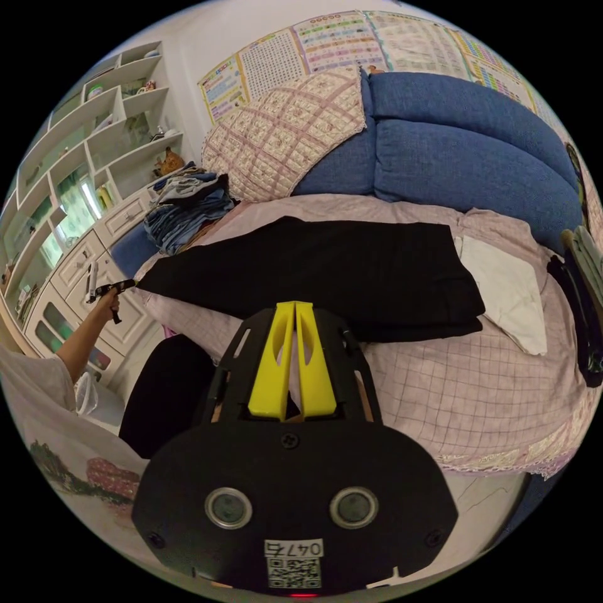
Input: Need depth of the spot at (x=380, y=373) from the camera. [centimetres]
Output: Approximately 29.3 centimetres.
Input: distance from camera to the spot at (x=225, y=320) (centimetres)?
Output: Roughly 47.3 centimetres from the viewpoint.
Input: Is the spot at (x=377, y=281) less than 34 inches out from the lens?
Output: Yep.
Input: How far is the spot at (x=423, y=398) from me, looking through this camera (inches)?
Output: Somewhere near 9.7 inches.
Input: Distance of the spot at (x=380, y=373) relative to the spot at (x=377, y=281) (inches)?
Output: Close to 8.3 inches.
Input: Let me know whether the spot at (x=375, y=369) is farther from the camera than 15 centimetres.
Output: Yep.
